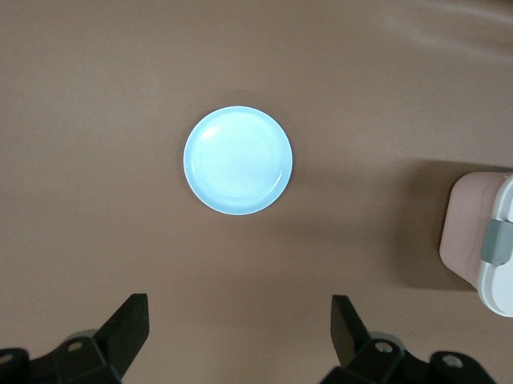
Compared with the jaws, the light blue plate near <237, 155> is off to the left.
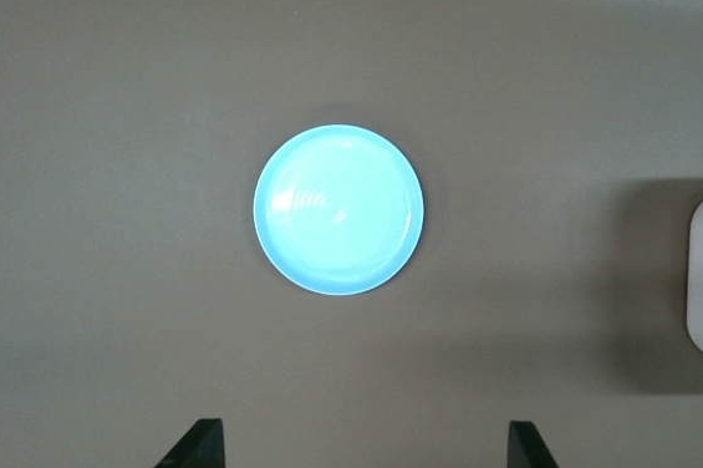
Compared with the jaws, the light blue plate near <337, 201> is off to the left.
